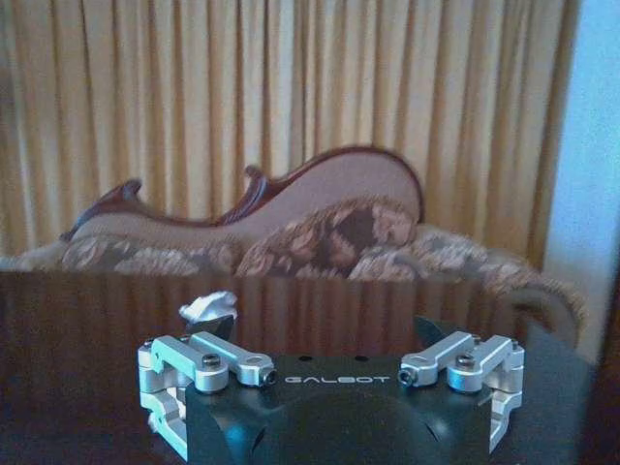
Measured from the camera, the white scrap @ [205, 306] is 0.43 m away.
Going straight from the surface at [462, 221] to the white scrap @ [205, 306] covers 2.23 m.
The Euclidean distance from the surface at [46, 211] to the surface at [244, 176] measures 1.24 m.
From the look of it, the surface at [38, 18] is 2.08 m from the camera.
The range from the camera to the surface at [46, 211] is 2.29 m.
Looking at the surface at [465, 88] and the surface at [445, 294], what sits nearer the lens is the surface at [445, 294].
The surface at [462, 221] sits 2.37 m from the camera.
Seen from the camera, the surface at [46, 199] lies at a depth of 2.28 m.
